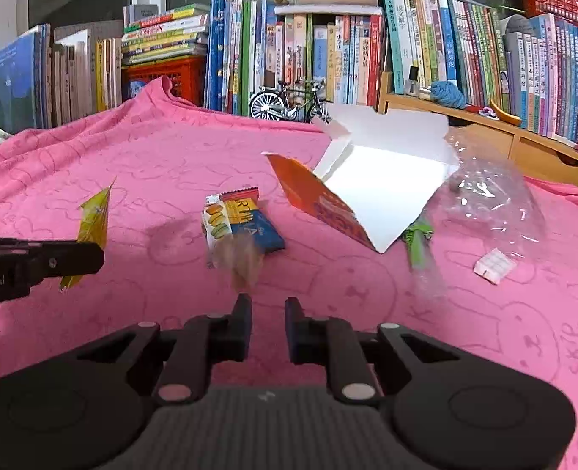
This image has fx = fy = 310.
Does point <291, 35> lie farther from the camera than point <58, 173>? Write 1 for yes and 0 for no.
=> 1
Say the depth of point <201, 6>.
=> Around 51.3 centimeters.
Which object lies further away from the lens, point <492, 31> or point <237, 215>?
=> Point <492, 31>.
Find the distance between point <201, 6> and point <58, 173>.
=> Around 44.6 centimeters.
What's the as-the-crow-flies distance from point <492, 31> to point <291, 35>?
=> Around 38.9 centimeters.
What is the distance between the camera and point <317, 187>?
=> Around 23.2 centimeters.
